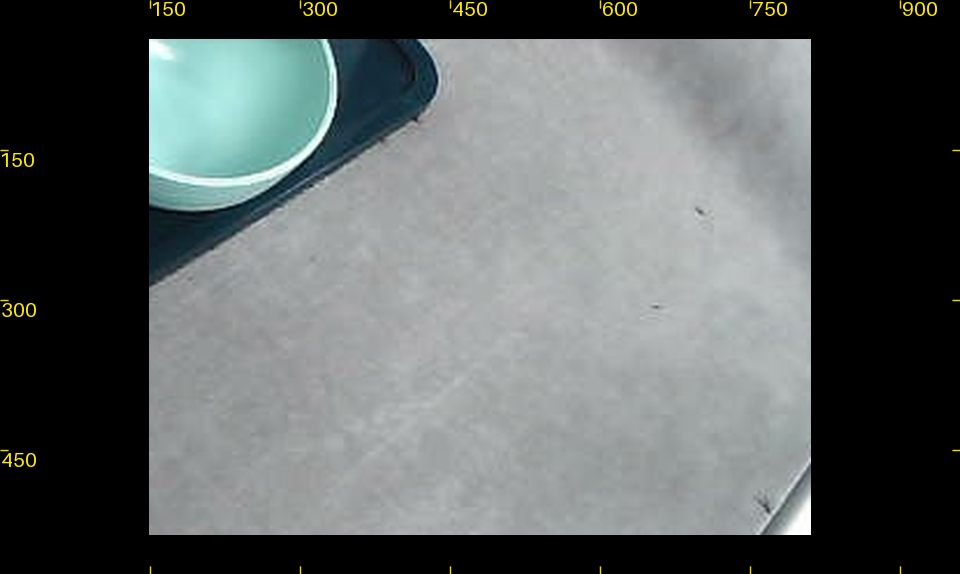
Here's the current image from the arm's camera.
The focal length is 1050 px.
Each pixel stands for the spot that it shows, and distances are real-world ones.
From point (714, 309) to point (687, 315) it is 20 mm.
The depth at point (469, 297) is 485 mm.
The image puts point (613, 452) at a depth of 482 mm.
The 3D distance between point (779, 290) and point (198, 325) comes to 318 mm.
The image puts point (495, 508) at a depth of 441 mm.
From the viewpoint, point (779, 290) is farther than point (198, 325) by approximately 165 mm.
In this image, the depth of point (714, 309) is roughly 553 mm.
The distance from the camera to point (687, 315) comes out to 542 mm.
